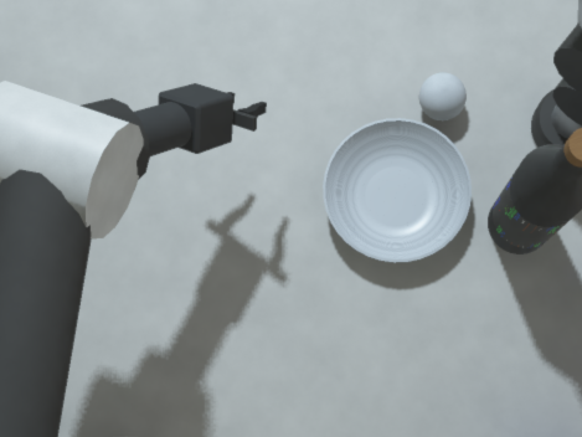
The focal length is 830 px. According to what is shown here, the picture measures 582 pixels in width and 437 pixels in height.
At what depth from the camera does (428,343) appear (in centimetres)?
95.8

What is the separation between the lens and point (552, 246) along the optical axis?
0.972 m

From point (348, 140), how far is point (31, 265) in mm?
457

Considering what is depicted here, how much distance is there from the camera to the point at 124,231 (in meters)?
1.018

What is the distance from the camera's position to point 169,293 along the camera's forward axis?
3.268 feet

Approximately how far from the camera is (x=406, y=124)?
986mm

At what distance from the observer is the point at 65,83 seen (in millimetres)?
1067

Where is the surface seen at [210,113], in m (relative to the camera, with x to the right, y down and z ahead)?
(-0.077, -0.100, 0.813)

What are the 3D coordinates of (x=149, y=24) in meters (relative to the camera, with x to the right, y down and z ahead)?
(-0.177, -0.244, 1.077)

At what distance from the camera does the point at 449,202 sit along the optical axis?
3.212 ft

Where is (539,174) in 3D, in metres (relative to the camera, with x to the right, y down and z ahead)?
(0.233, -0.042, 0.769)

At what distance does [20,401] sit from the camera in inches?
23.03

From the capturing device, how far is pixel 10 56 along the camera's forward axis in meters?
1.081
